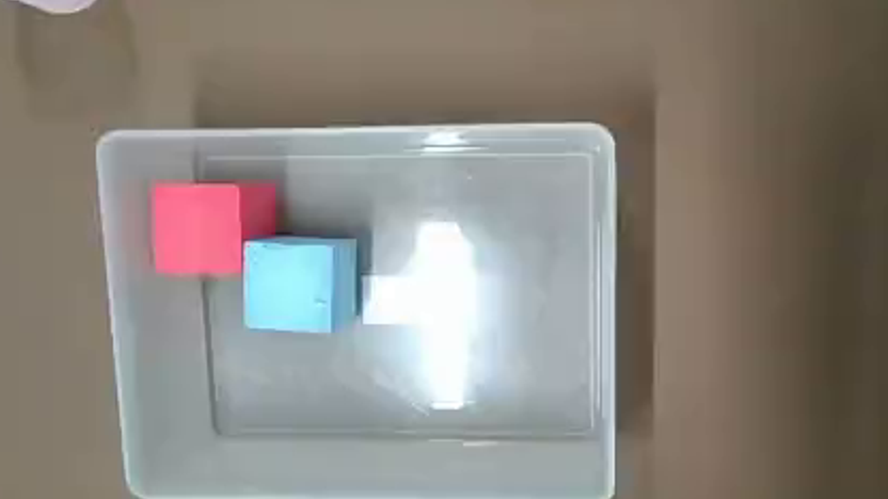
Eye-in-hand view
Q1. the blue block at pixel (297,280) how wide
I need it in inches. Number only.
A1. 2.9

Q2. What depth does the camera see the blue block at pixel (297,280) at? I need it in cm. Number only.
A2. 55.6

